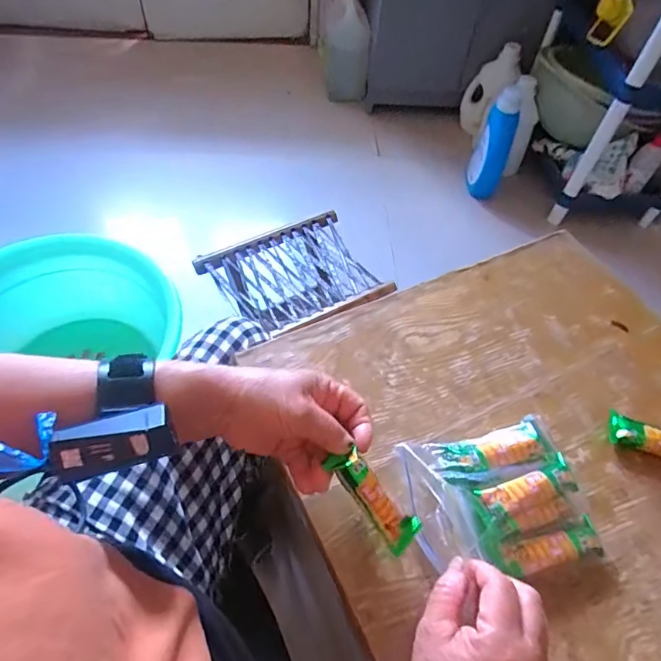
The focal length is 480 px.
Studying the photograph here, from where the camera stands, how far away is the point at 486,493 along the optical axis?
37.3 centimetres

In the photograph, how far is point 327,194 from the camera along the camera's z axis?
6.048 feet

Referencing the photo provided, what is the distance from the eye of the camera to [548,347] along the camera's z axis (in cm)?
49.6

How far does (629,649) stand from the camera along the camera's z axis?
1.148ft

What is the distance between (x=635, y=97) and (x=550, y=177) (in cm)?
26.1

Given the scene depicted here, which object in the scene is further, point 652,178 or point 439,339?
point 652,178

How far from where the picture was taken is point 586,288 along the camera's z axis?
1.778 feet

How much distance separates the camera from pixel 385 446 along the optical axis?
42.9 centimetres

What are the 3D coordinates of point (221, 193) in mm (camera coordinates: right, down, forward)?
(-427, -536, 1882)

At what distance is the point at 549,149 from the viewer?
134.9cm

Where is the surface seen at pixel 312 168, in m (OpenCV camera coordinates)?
(-0.066, -0.589, 1.754)

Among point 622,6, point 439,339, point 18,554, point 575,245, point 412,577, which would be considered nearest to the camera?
point 18,554

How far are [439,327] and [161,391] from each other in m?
0.29

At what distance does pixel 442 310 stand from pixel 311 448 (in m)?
0.23

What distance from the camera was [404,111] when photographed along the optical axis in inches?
63.17

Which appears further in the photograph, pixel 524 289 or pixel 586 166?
pixel 586 166

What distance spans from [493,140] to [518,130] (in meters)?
0.07

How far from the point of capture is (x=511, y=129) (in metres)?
1.27

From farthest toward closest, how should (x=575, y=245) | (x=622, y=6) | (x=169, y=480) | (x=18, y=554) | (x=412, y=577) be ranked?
(x=622, y=6), (x=575, y=245), (x=169, y=480), (x=412, y=577), (x=18, y=554)

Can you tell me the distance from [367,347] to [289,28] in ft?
8.10

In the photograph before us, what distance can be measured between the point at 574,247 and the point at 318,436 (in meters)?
0.42

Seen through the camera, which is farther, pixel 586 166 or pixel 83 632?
pixel 586 166

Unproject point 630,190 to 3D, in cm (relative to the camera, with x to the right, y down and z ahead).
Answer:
(81.2, -37.9, 130.4)
